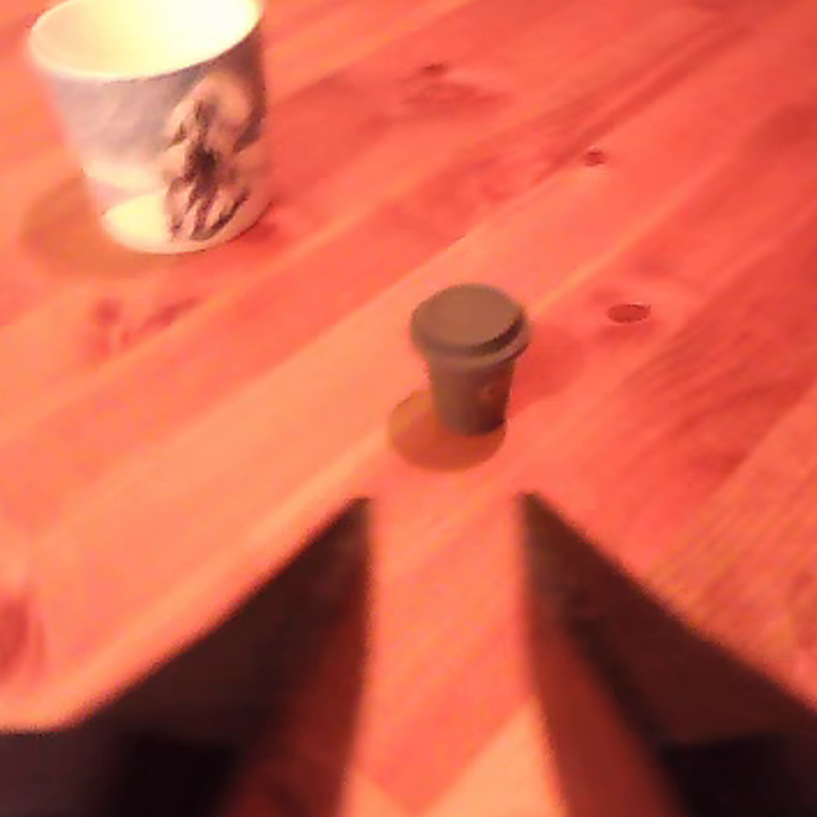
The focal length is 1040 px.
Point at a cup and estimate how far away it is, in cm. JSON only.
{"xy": [178, 151], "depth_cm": 37.8}
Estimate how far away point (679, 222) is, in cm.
40.9
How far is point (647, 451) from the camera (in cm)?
32.0
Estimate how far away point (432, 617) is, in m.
0.279
